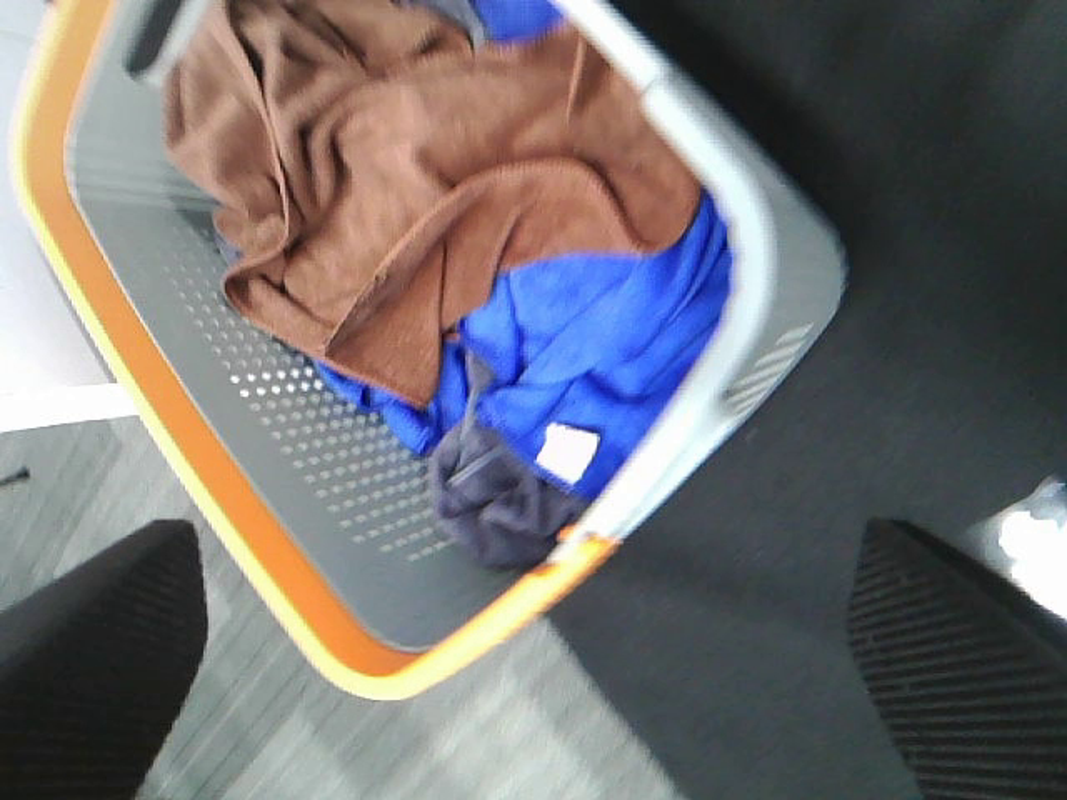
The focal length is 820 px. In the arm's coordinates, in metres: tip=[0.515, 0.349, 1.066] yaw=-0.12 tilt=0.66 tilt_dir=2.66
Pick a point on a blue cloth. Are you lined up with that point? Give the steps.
Blue cloth: at (607, 335)
Going straight down, the gripper lands at: (926, 359)
Offset right in the picture ~ -0.122 m
Offset up in the picture ~ 0.008 m
Picture right, in the arm's axes = (cos(yaw), sin(yaw)) = (cos(-0.12), sin(-0.12)) = (0.993, -0.120)
Picture up, in the arm's axes = (-sin(yaw), cos(yaw)) = (0.120, 0.993)
Move = offset right * picture right + offset up * picture up = -0.122 * (0.993, -0.120) + 0.008 * (0.120, 0.993) = (-0.120, 0.023) m
Goal = tip + move = (0.515, 0.349) + (-0.120, 0.023) = (0.395, 0.372) m
Distance to move = sqrt((-0.120)**2 + 0.023**2) = 0.122 m
Lined up (within 0.02 m)? 0.122 >= 0.02, so no
